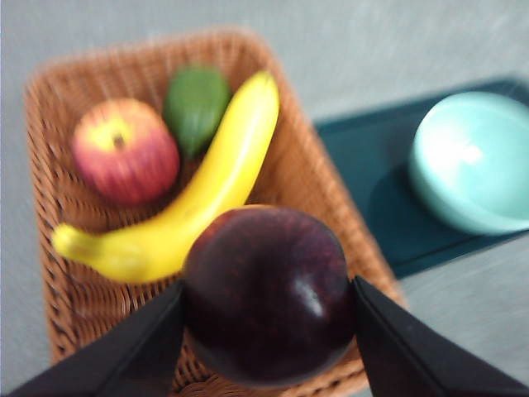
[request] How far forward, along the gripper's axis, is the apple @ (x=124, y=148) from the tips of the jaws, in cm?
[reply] Roughly 14.4 centimeters
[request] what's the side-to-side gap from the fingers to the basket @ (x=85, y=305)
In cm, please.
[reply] 11.3 centimeters left
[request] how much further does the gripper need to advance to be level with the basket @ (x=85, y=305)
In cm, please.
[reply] Roughly 8.6 centimeters
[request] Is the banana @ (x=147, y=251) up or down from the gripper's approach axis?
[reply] Down
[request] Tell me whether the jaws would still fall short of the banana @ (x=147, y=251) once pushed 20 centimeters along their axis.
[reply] Nope
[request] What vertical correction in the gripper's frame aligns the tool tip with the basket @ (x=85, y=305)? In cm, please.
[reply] 6.9 centimeters down
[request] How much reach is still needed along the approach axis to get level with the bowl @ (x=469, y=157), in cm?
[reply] Roughly 24.6 centimeters
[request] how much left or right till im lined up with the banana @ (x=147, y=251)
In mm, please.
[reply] 78 millimeters left
